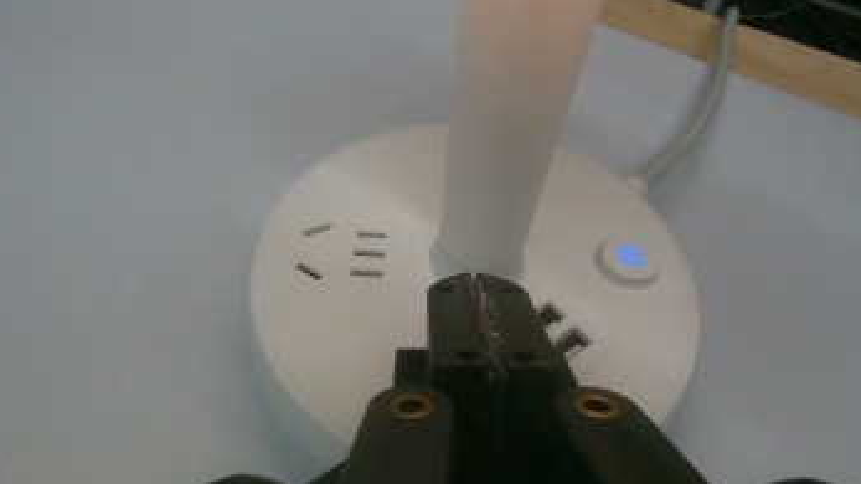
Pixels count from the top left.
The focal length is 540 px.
Q1. How much distance separates the camera from the round button in metres? Roughly is fine.
A1. About 0.14 m.

Q2. Measured side to side, is the round button larger than 0.04 m?
A2. No.

Q3. What's the distance from my viewpoint to the wooden strip in metres? Roughly is fine.
A3. About 0.30 m.

